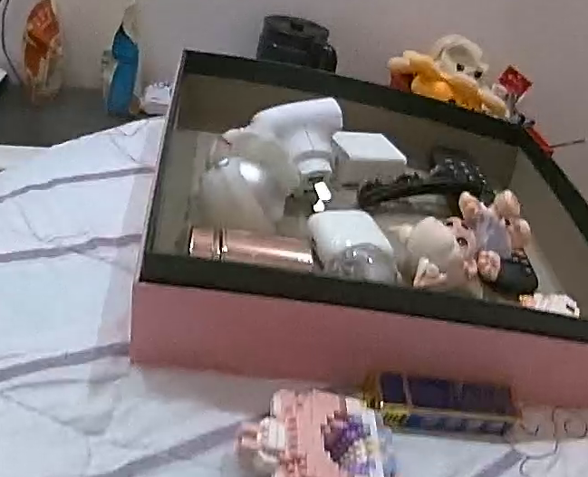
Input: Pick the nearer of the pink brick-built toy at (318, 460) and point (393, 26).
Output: pink brick-built toy at (318, 460)
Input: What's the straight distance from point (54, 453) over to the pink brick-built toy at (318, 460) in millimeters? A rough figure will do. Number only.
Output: 97
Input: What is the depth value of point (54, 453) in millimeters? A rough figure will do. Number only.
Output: 180
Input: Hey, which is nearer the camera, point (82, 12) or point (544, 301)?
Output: point (544, 301)
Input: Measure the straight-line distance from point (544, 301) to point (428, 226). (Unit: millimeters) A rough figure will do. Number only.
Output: 81
